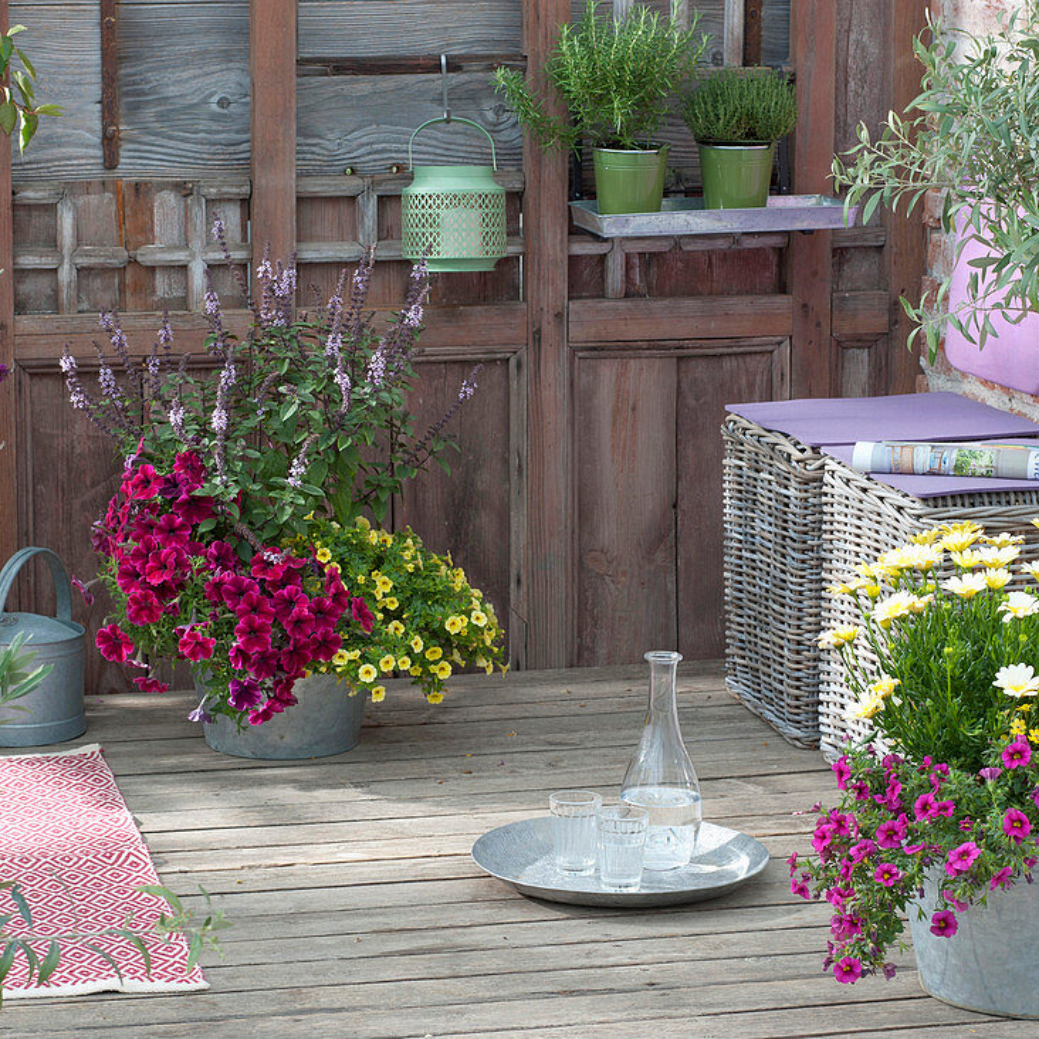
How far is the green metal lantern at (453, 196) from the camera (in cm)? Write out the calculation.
Edges: (446, 111), (450, 271)
Real span ≈ 32.7 cm
Apparent span = √((450 − 446)² + (271 − 111)²) = 160 px
Focal length ≈ 3470 px
Depth = focal length × real span ÷ apparent span = 3470 × 32.7 ÷ 160 = 709.2 cm
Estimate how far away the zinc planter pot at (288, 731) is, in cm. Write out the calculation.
Edges: (204, 735), (363, 708)
Real span ≈ 30.8 cm
Apparent span = √((363 − 204)² + (735 − 708)²) = 161 px
Depth = focal length × real span ÷ apparent span = 3470 × 30.8 ÷ 161 = 663.8 cm
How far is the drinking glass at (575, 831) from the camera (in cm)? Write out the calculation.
Edges: (577, 790), (569, 872)
Real span ≈ 12.6 cm
Apparent span = √((577 − 569)² + (872 − 790)²) = 82 px
Depth = focal length × real span ÷ apparent span = 3470 × 12.6 ÷ 82 = 533.2 cm
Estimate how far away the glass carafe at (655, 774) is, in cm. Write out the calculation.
Edges: (646, 652), (675, 868)
Real span ≈ 32.9 cm
Apparent span = √((675 − 646)² + (868 − 652)²) = 218 px
Depth = focal length × real span ÷ apparent span = 3470 × 32.9 ÷ 218 = 523.7 cm
